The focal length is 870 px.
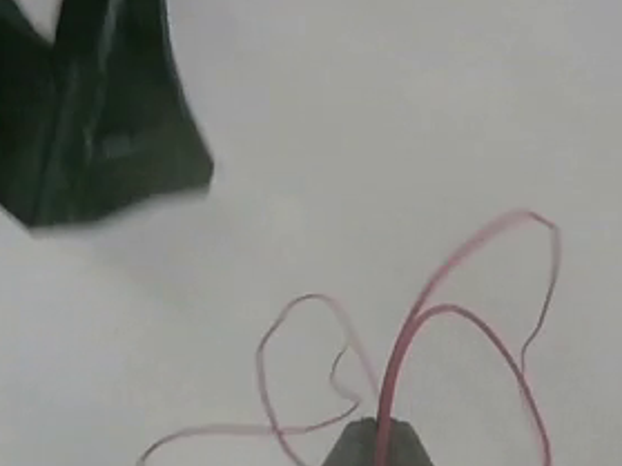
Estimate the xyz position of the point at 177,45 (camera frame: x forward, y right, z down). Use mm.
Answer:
(516, -74, -104)

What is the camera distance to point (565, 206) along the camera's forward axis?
48.8 cm

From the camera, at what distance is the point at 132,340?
1.532 feet

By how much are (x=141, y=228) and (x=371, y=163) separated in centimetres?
13.1

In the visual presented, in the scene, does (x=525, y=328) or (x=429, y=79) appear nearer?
(x=525, y=328)

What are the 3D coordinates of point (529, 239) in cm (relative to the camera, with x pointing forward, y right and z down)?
(48.3, 12.2, 0.4)

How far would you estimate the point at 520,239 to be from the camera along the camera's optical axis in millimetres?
483

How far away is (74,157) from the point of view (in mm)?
243

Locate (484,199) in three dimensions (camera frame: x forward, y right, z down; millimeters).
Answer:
(489, 98, -18)

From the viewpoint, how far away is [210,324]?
0.469 m

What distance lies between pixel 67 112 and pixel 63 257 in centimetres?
25.9

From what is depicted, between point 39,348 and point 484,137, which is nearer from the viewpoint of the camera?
point 39,348

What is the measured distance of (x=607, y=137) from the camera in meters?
0.500

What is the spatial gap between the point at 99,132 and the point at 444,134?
28.5cm

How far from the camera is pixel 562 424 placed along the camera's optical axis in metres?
0.454

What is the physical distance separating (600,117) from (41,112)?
360mm

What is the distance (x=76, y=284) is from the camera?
0.475 m

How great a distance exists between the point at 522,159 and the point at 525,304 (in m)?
0.084

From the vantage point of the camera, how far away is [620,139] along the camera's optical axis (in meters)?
0.500

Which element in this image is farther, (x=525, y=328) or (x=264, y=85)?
(x=264, y=85)

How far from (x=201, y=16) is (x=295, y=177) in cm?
10.9
